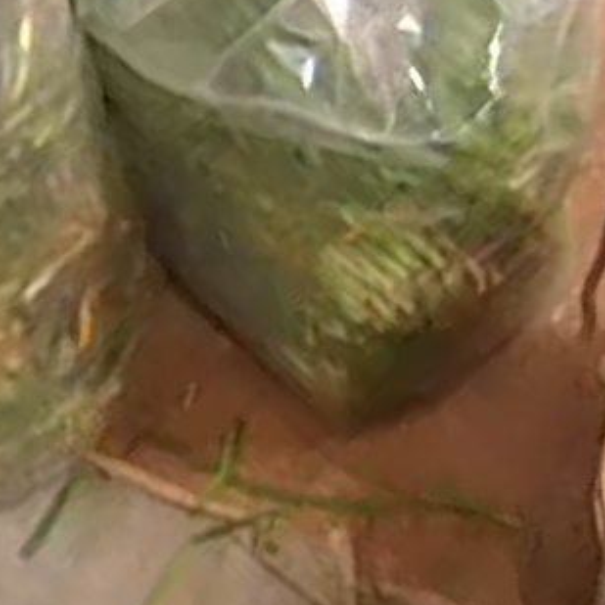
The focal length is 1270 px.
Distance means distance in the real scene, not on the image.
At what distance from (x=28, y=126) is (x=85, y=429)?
0.278 metres

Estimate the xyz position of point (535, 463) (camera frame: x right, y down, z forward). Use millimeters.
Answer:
(177, 121, 988)

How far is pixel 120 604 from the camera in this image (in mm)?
920

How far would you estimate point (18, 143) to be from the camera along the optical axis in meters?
0.744

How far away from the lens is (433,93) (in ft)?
2.454

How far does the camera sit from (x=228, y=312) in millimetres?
981

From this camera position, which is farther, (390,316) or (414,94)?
(390,316)

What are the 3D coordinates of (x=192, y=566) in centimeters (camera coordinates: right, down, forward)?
(-7.9, 18.7, 93.6)

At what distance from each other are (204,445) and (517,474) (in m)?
0.241

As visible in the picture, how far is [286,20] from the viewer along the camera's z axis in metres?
0.747

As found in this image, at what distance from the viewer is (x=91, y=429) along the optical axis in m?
0.945

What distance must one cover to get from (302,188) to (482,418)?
0.888ft

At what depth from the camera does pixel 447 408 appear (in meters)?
0.992

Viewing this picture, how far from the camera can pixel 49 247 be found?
2.678 feet

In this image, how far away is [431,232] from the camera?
0.823m

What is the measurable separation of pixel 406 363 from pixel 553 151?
0.244 m

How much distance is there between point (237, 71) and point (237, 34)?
0.097ft

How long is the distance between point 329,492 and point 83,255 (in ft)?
0.905

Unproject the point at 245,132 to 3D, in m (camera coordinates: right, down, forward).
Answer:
(-0.036, -0.108, 0.798)
